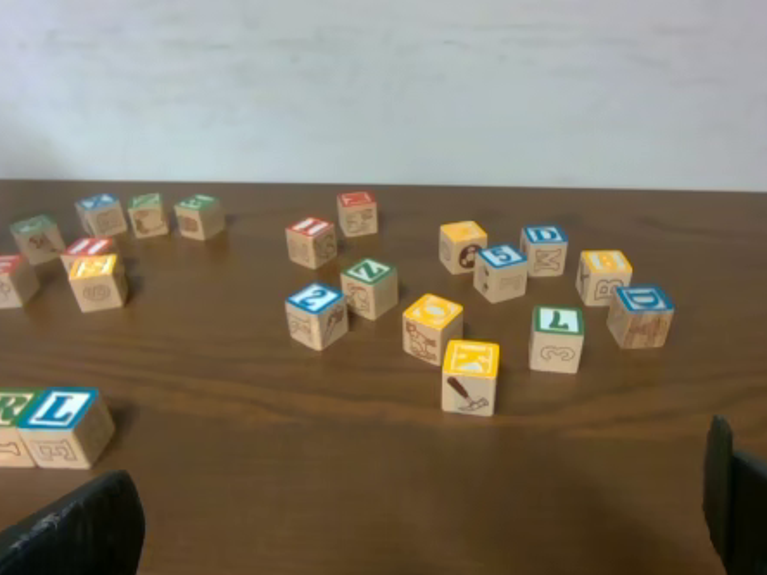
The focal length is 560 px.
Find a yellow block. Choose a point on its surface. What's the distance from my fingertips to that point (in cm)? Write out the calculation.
Where the fingertips would meet: pixel (409, 514), depth ≈ 9.5 cm
Yellow block: pixel (472, 360), depth ≈ 31.7 cm
Ahead = object depth - fingertip depth = 31.7 - 9.5 = 22.2 cm
Right of the fingertips ≈ 3.5 cm
Down from the fingertips ≈ -0.6 cm
Straight-line distance = √(ahead² + right² + down²) = √(22.2² + 3.5² + (-0.6)²) = 22.5 cm
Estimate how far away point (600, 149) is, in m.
0.573
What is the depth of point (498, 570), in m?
0.245
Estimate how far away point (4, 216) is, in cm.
56.3
